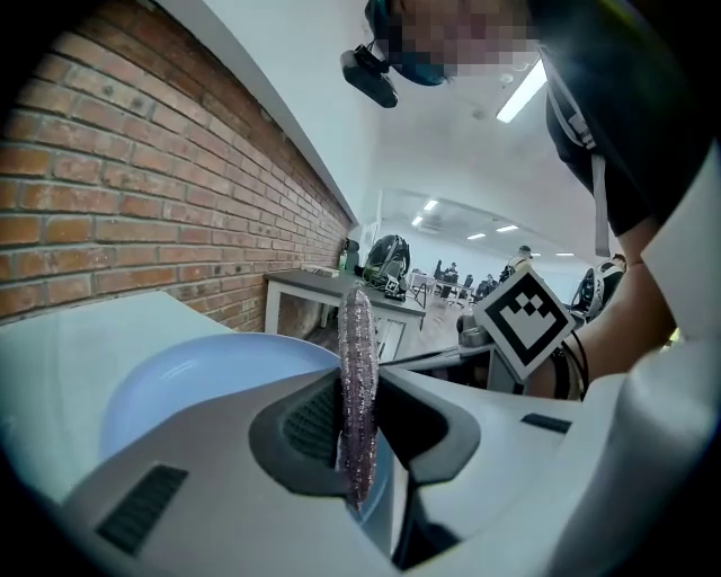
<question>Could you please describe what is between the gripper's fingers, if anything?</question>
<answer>The gripper is holding a long, slender, purplish object with a bumpy surface.</answer>
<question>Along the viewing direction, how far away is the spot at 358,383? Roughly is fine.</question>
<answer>84 mm</answer>
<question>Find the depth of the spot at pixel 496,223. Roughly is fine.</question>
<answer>3648 mm</answer>
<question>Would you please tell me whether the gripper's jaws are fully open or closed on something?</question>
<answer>The jaws are closed on something rather than fully open.</answer>
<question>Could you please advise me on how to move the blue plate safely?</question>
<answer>Please hold it by the rim with a steady grip and keep it level as you lift it.</answer>
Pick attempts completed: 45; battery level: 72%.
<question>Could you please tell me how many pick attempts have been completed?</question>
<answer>45 pick attempts have been completed.</answer>
